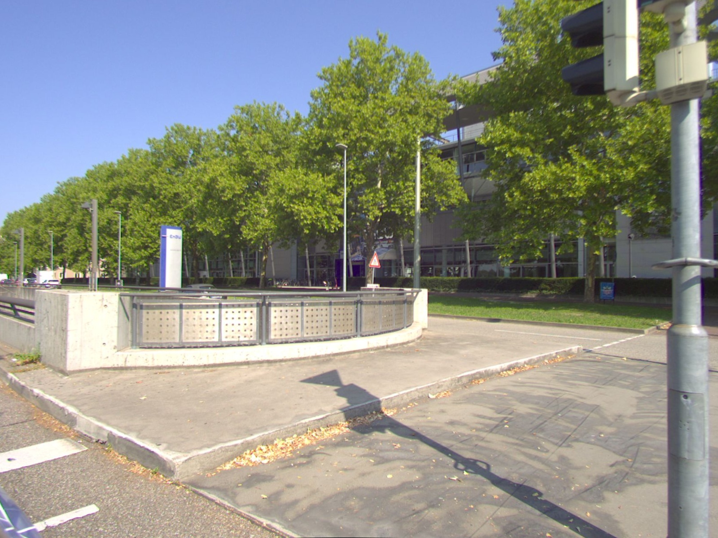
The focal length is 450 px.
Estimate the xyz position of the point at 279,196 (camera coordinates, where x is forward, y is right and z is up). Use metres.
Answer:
(27.50, -4.91, 4.37)

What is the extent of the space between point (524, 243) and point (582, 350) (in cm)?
1165

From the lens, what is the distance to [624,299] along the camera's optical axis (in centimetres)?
2741

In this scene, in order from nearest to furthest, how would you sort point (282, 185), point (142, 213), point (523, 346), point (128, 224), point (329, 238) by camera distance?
point (523, 346) → point (282, 185) → point (329, 238) → point (142, 213) → point (128, 224)

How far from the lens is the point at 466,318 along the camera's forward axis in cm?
1827

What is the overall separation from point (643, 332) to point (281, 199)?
1973cm

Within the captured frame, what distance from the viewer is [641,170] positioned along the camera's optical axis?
55.5 feet

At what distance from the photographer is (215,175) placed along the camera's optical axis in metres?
34.6

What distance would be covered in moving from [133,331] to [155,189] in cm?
4553

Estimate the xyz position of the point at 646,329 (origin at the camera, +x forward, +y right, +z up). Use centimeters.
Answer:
(1408, 884, -181)

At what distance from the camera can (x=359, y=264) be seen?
59.0 metres

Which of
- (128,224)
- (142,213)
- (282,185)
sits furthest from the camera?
(128,224)

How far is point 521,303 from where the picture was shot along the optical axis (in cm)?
2605

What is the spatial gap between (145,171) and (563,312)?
4107 centimetres

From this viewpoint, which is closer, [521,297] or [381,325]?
[381,325]

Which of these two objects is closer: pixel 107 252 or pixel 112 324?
pixel 112 324

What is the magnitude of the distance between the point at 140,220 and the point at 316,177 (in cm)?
2625

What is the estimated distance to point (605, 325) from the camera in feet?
49.7

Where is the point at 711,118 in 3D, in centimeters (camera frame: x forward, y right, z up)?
(211, 162, 67)

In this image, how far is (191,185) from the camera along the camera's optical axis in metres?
44.9

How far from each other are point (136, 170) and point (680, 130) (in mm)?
55323

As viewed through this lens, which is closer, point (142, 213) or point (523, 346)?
point (523, 346)

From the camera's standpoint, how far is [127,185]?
2128 inches
